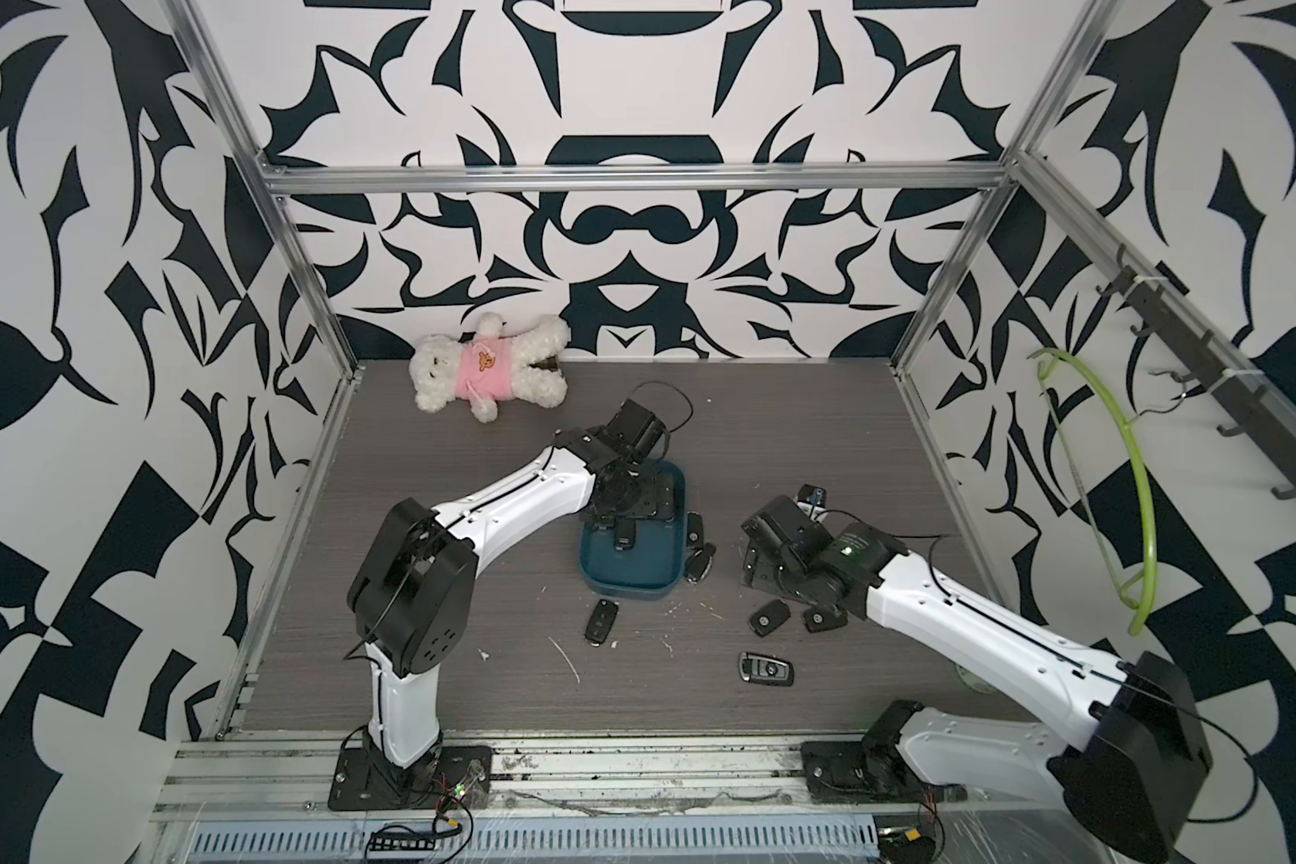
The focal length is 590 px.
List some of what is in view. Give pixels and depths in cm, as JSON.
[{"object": "silver black BMW key", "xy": [754, 669], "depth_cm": 82.8}, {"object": "black key below box", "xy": [601, 621], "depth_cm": 86.8}, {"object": "black car key", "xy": [814, 619], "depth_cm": 87.3}, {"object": "white plush bear pink shirt", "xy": [485, 370], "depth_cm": 110.1}, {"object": "black key beside box", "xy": [700, 559], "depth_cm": 94.6}]
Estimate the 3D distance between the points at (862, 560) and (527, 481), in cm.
33.2
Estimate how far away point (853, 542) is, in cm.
57.8
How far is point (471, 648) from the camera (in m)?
0.86
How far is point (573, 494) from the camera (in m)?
0.60
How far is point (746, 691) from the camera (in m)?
0.82
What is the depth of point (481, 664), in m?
0.85
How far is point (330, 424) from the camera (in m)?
1.19
